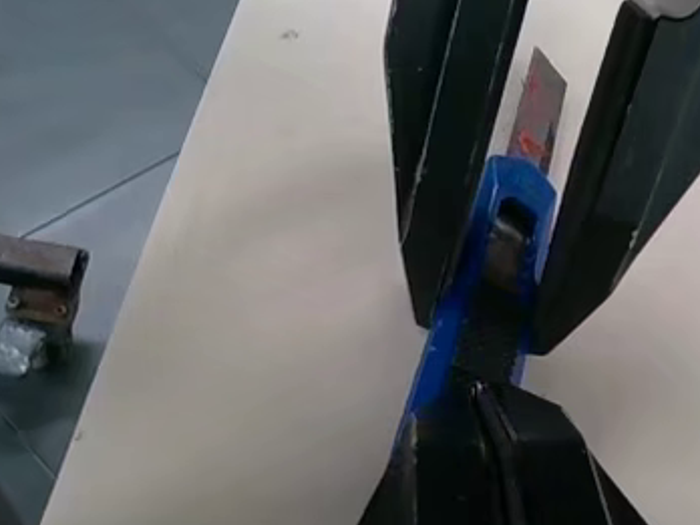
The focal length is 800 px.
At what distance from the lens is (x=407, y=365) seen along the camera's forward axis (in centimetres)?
11.0

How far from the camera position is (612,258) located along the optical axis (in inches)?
3.88

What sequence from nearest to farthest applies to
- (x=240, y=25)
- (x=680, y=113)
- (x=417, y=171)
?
1. (x=680, y=113)
2. (x=417, y=171)
3. (x=240, y=25)

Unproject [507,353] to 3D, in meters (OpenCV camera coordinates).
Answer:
(0.022, 0.013, 0.109)

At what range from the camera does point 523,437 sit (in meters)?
0.074

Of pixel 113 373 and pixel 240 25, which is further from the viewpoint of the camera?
pixel 240 25

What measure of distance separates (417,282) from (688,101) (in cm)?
4.6

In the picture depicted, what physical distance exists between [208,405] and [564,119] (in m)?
0.084

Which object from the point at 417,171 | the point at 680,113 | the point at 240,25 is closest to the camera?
the point at 680,113

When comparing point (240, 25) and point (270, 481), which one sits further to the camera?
point (240, 25)

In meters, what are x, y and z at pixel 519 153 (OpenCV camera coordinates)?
(0.029, -0.019, 0.137)

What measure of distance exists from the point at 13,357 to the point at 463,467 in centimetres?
83.6

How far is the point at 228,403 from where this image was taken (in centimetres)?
10.7

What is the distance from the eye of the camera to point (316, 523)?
9.9cm

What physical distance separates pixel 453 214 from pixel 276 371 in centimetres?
3.2

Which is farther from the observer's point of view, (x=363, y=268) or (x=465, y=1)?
(x=363, y=268)

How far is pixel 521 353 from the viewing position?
111mm

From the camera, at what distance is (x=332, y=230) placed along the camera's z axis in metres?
0.122

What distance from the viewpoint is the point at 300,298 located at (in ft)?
0.378

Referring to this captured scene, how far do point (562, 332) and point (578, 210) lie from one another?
0.023 m

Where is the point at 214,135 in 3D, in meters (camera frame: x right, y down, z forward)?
(-0.021, -0.020, 0.131)

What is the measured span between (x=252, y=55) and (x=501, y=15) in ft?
0.210

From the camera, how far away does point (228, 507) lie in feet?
0.325
